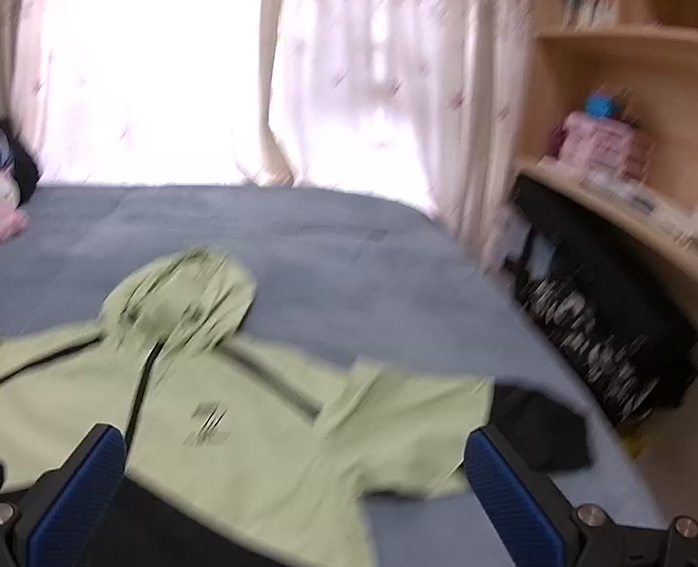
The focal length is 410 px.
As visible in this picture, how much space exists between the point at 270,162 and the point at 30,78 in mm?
1011

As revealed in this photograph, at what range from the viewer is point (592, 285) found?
92.9 cm

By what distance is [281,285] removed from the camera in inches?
30.60

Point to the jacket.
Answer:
[189, 434]

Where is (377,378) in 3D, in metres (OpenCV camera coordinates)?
(0.040, 0.128, 0.538)

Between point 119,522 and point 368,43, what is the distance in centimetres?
144.1

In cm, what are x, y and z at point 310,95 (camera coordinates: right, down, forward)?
(-11.4, -64.0, 126.2)

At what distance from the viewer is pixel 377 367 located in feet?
1.803

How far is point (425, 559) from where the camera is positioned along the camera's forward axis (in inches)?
13.05

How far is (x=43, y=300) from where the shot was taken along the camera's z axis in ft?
2.006

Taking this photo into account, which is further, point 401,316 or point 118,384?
point 401,316

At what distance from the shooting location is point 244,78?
1.192 meters

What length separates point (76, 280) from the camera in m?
0.687

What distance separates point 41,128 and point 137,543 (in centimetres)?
149.2

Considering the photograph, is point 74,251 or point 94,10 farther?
point 94,10

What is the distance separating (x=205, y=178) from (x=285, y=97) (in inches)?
15.80

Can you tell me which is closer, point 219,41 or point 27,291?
point 27,291

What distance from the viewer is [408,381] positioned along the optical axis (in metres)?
0.570
